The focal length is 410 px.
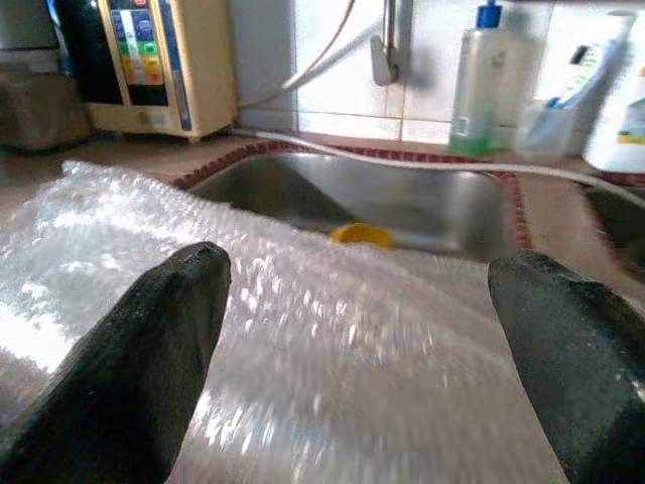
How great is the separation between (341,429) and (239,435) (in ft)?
0.160

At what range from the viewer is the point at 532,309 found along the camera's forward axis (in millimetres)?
83

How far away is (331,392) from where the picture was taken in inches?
7.93

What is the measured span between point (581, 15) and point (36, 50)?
2.552ft

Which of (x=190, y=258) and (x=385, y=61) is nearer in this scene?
(x=190, y=258)

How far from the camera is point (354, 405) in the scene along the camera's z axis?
19.5cm

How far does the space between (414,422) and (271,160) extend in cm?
56.2

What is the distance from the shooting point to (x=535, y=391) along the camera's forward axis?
81 millimetres

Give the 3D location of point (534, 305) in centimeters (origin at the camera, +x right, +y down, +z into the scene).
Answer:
(4.4, 1.4, 8.2)

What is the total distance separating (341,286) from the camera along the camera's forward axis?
0.261 meters

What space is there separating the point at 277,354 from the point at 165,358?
16.0 centimetres

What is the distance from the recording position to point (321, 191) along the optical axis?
69.8cm

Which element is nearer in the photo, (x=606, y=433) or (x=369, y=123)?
(x=606, y=433)

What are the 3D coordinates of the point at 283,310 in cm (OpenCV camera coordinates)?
(-2.3, 4.6, 24.5)

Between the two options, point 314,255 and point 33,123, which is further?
point 33,123

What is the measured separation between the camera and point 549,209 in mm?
459

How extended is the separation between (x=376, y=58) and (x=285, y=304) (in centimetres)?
46.9

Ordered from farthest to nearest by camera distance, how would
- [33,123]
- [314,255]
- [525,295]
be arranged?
[33,123]
[314,255]
[525,295]

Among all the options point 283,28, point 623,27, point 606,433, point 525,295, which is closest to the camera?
point 606,433

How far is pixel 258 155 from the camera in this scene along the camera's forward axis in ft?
2.238

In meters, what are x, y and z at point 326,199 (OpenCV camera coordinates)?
(0.009, -0.062, 0.701)

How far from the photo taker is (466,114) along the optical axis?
59.2 cm

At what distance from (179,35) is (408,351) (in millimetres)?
561
